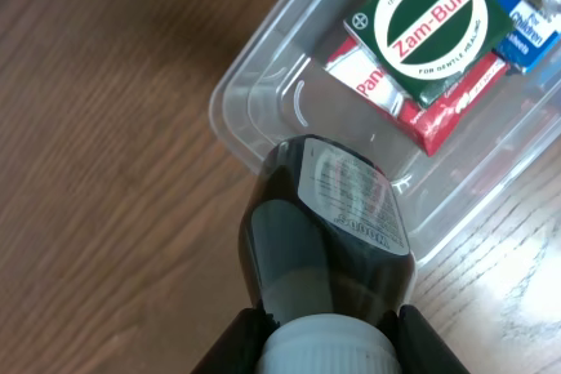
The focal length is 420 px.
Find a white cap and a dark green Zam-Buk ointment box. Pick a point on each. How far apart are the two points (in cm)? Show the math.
White cap: at (328, 366), depth ≈ 7.2 cm
Dark green Zam-Buk ointment box: at (431, 23), depth ≈ 20.9 cm
Offset across the image ≈ 12.3 cm
Depth offset = 20.9 − 7.2 = 13.7 cm
Straight-line distance = √(offset across the image² + depth offset²) = √(12.3² + 13.7²) = 18.4 cm
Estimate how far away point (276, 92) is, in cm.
29.0
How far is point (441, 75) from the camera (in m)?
0.211
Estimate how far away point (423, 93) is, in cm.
21.7
